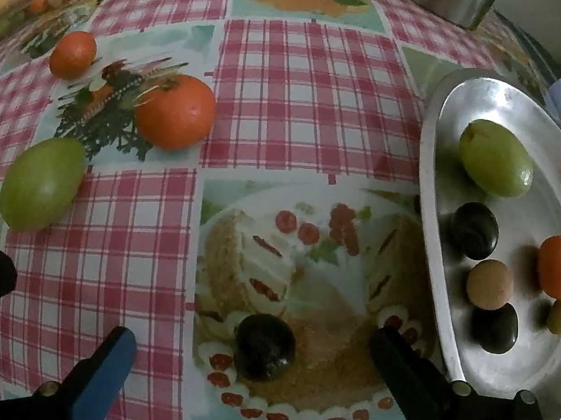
distance camera to the loose green fruit near (41, 184) (mm)	94
true width of the dark round fruit near (265, 347) (mm)	21
dist the dark round fruit near (265, 347) to the loose green fruit near (41, 184) (mm)	115
